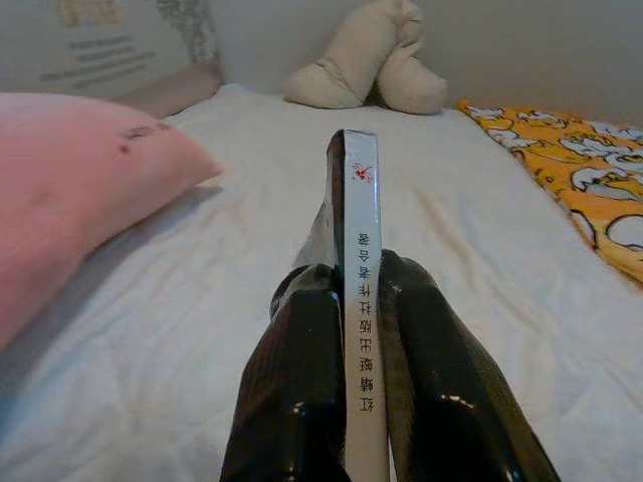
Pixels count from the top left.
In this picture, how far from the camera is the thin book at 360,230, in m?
0.096 metres
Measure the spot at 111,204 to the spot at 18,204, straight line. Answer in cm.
7.6 centimetres
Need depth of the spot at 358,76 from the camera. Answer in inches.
45.4 inches
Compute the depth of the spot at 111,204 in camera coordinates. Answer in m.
0.372 metres
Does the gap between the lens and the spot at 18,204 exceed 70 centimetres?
no
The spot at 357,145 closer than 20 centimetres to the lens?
yes
